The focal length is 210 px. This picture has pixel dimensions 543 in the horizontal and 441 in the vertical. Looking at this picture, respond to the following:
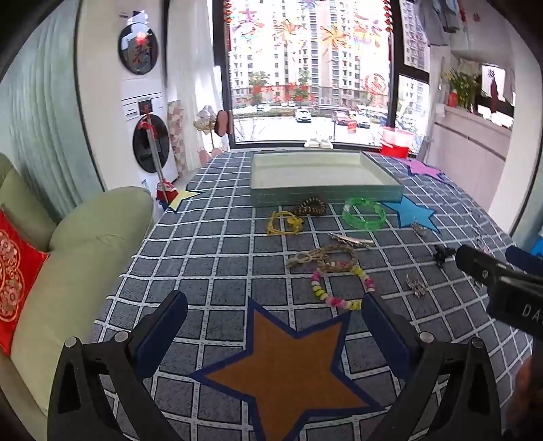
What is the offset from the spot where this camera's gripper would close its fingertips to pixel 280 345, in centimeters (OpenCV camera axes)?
(0.6, 6.6, 3.7)

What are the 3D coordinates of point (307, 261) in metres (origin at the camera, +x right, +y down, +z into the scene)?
(0.040, 0.035, 0.243)

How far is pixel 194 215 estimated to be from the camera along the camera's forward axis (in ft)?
1.111

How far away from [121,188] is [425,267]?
33.04 inches

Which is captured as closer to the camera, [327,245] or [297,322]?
[297,322]

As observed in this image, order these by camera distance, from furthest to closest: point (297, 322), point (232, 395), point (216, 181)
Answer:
point (216, 181), point (297, 322), point (232, 395)

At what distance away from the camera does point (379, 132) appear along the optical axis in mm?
1900

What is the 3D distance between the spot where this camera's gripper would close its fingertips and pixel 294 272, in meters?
0.108

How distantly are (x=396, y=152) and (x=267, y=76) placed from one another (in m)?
1.473

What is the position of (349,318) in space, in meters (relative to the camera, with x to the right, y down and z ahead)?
(0.074, 0.085, 0.183)

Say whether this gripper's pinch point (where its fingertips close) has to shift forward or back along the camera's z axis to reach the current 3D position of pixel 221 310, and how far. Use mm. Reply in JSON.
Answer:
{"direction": "forward", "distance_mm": 67}

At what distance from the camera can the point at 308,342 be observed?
0.552 ft

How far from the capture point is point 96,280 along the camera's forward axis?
0.325 m

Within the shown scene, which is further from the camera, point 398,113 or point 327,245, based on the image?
point 398,113

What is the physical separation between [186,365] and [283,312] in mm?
108

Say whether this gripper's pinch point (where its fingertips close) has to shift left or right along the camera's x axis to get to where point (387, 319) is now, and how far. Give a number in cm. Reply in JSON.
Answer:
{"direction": "right", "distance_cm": 5.0}

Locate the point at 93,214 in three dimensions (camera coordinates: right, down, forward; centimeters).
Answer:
(-59.4, -6.0, 50.0)

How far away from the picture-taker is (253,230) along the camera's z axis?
0.987 feet

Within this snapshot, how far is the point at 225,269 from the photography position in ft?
0.792

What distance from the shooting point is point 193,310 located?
19.6 centimetres

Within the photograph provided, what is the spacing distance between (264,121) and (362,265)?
2.135 meters

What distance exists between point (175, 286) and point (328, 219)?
0.774 ft

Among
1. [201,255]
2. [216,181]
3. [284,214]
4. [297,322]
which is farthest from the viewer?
[216,181]

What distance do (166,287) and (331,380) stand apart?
20.1 cm

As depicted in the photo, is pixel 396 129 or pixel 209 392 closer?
pixel 209 392

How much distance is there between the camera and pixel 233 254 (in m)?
0.262

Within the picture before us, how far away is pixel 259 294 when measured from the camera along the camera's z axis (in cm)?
21.2
